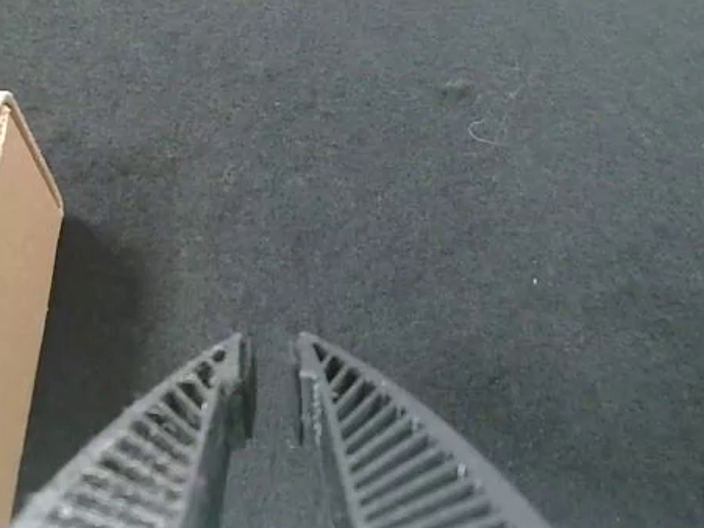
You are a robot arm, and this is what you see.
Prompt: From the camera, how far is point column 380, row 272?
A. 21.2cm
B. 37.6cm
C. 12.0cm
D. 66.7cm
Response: A

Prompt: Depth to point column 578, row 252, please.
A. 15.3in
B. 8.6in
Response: B

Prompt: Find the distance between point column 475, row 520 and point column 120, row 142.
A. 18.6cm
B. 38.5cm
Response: A

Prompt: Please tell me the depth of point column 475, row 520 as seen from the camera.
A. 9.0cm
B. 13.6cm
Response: A

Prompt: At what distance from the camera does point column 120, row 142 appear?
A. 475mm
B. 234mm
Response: B

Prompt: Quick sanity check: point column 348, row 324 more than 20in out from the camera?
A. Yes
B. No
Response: B

